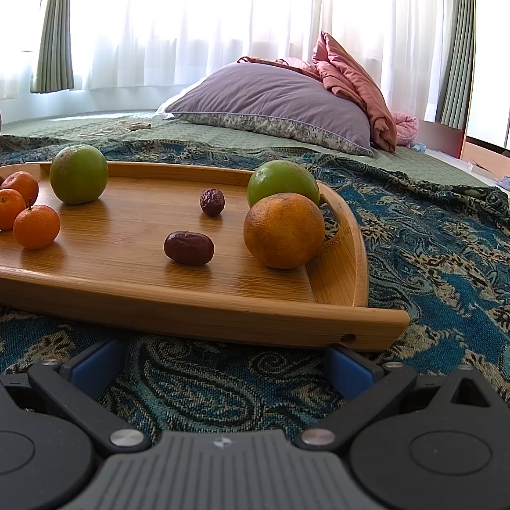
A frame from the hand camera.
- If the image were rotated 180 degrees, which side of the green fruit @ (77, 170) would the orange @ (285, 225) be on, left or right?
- Left
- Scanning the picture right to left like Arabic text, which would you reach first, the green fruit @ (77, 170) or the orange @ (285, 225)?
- The orange
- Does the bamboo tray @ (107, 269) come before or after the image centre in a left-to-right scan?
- Before
